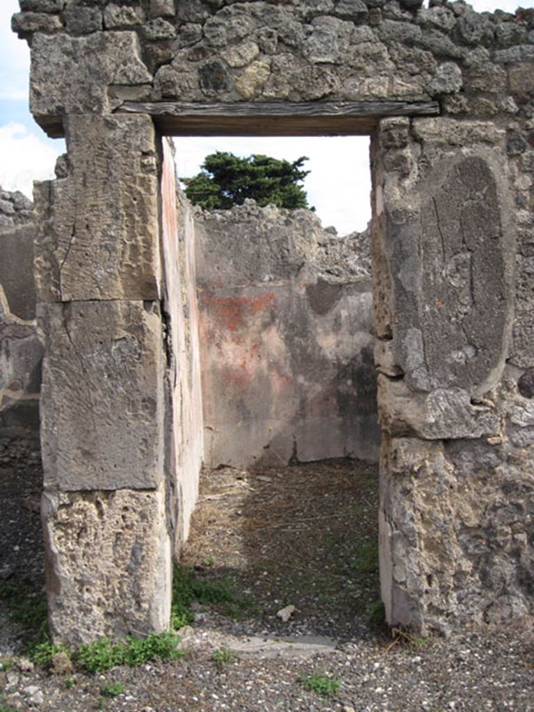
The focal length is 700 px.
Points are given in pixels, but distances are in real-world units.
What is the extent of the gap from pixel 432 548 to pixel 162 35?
2.80m

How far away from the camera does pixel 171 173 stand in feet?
17.3

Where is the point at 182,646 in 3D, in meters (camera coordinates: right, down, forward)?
(-0.42, 1.43, 3.48)

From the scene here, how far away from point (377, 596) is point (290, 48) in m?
2.99

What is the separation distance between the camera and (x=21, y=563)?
4418 mm

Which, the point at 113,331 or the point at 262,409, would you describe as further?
the point at 262,409

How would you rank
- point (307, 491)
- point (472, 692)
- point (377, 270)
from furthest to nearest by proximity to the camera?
point (307, 491) > point (377, 270) > point (472, 692)

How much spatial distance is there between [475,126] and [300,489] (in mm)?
4081

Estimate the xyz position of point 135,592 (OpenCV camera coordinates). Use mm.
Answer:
(-634, 1145, 3402)

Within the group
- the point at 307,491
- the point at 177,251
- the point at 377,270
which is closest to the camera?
the point at 377,270

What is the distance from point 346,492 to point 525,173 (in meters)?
3.73

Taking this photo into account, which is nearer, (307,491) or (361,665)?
(361,665)

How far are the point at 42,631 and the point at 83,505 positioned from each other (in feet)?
2.33

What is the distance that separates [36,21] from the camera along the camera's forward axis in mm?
3254

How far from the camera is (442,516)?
11.5ft

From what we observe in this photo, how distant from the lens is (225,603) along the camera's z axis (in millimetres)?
4082

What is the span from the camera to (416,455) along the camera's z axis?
3.47m

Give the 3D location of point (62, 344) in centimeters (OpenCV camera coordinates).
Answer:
(-97, -5, 334)

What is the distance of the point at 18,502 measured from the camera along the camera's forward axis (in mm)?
5234

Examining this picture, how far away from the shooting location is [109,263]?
332 cm

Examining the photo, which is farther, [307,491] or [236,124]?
[307,491]

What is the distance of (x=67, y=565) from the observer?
3.39m

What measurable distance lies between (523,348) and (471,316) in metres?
0.31
